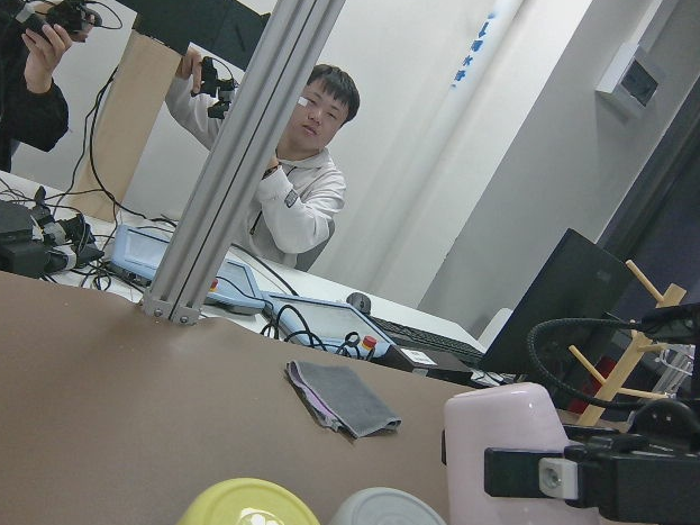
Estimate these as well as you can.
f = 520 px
[INFO] farther object (the pink cup at x=518, y=443 | the point at x=416, y=417): point at x=416, y=417
[INFO] distance between the point at x=199, y=222 and the pink cup at x=518, y=443 (cm): 45
[INFO] foreground pick, the point at x=152, y=331 vs the point at x=517, y=102: point at x=152, y=331
[INFO] real distance the point at x=464, y=432 to the point at x=152, y=331 (cm): 43
[INFO] the point at x=416, y=417 → the point at x=517, y=102 length (cm): 205
[INFO] estimated 3D distance, the point at x=428, y=369 to the point at x=585, y=112 (cm): 200
[INFO] measured depth of the point at x=199, y=222 (cm): 61
[INFO] depth at the point at x=464, y=432 (cm): 29
